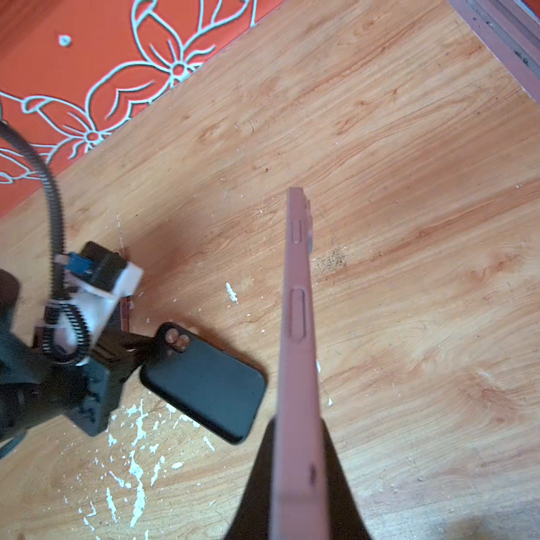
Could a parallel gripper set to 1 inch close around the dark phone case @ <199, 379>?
no
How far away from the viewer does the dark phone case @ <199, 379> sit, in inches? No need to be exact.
14 inches
